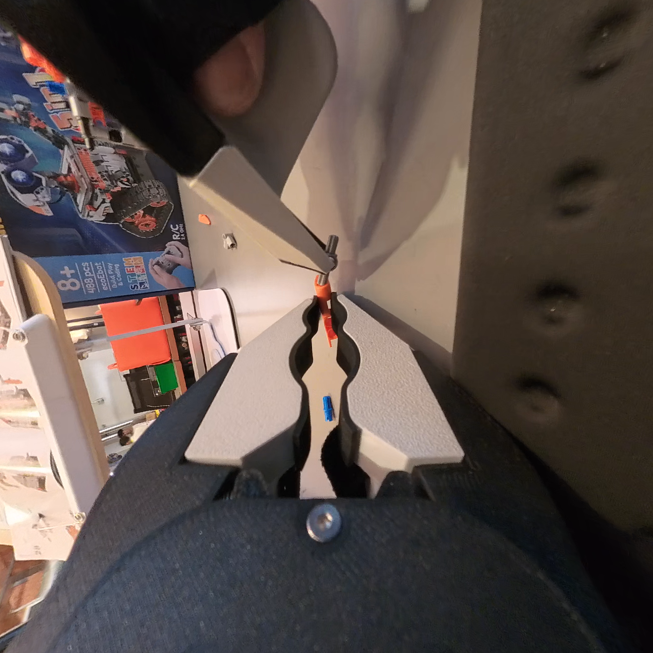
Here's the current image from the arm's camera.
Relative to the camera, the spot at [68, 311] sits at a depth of 256.6 centimetres.
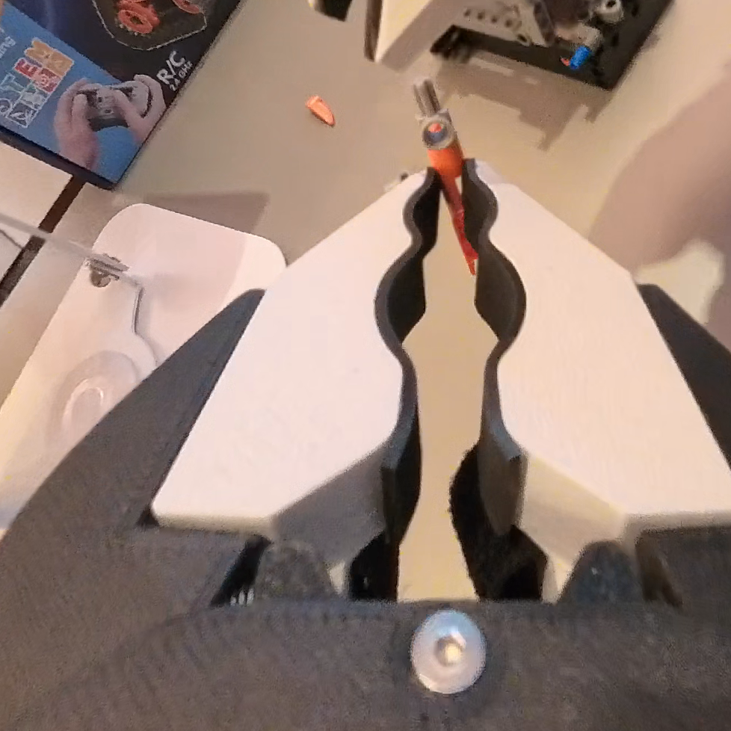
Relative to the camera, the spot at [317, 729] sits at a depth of 5.3 centimetres.
